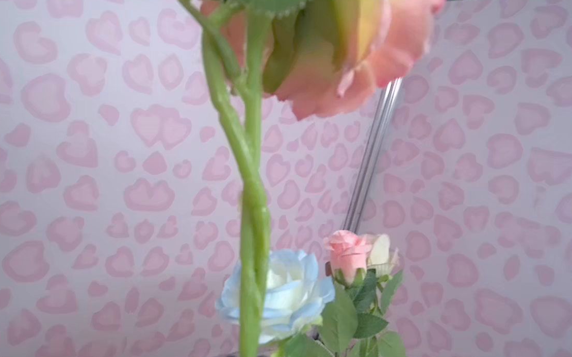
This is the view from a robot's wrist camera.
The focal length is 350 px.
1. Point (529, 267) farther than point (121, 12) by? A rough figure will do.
20 cm.
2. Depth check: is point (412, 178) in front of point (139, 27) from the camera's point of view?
No.
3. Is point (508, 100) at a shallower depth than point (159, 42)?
No.
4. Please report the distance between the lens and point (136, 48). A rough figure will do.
58 cm.
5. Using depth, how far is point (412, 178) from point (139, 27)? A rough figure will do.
73 cm.
